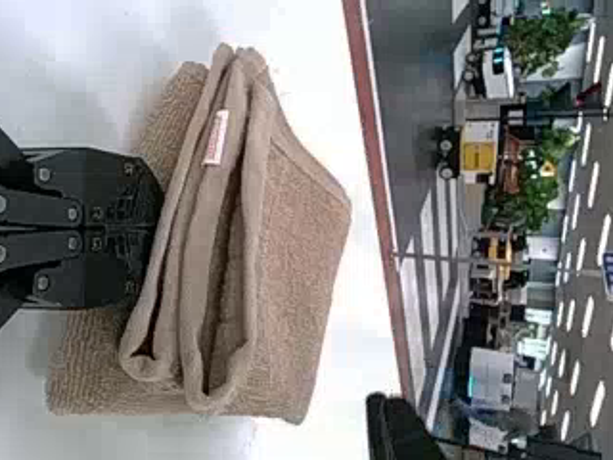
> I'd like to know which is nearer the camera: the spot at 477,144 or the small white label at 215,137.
That's the small white label at 215,137.
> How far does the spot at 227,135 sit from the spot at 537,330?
Just about 9.36 metres.
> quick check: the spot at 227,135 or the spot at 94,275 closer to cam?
The spot at 94,275 is in front.
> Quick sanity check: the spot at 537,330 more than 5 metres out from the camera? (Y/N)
Y
